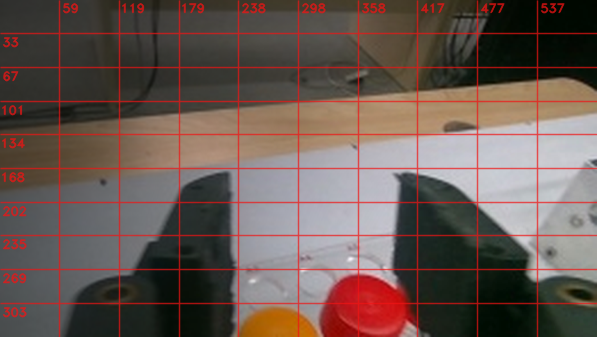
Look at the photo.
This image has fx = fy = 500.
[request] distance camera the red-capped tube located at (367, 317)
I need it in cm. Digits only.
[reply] 12.1
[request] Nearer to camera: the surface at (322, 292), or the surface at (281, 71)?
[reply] surface at (322, 292)
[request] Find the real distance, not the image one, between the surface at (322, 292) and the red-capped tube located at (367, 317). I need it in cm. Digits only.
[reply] 7.7
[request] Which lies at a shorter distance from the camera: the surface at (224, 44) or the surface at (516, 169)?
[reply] surface at (516, 169)
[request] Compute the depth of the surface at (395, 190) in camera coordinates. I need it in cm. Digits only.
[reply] 37.8
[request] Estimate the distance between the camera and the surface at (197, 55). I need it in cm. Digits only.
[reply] 202.1
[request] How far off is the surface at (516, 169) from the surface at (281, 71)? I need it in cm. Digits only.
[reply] 167.5
